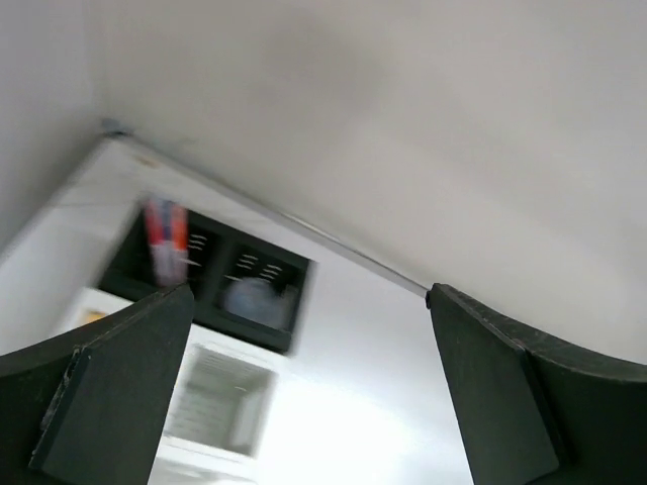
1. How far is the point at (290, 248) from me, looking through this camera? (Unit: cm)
Approximately 59.1 cm.
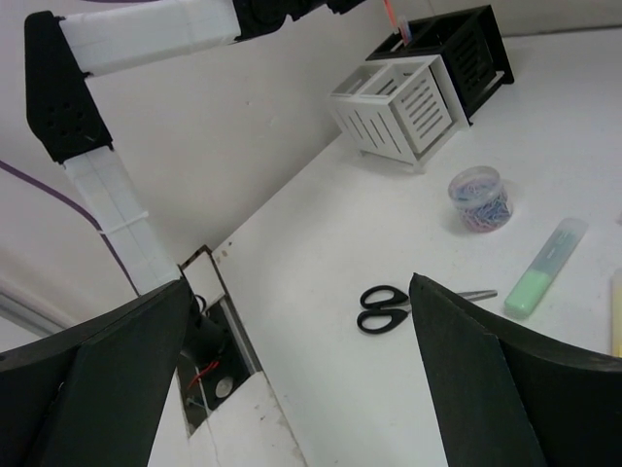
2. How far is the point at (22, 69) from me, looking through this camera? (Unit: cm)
Approximately 61.0 cm.
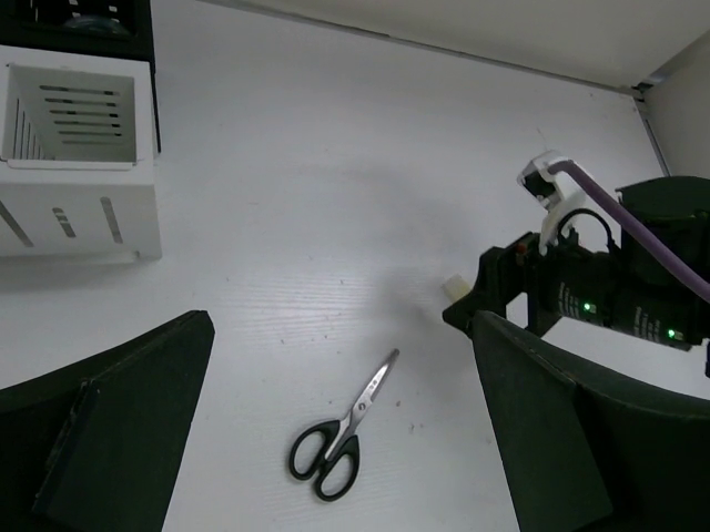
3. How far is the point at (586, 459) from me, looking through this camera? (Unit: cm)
Approximately 7.6 cm.
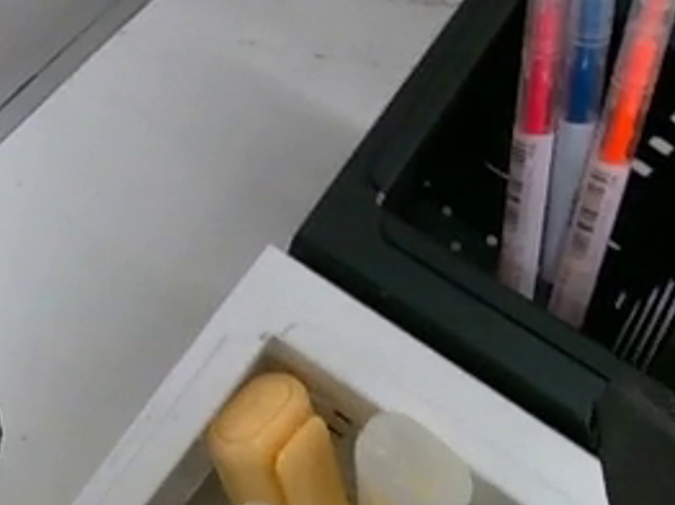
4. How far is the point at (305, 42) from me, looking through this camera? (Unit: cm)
Approximately 37.6 cm.
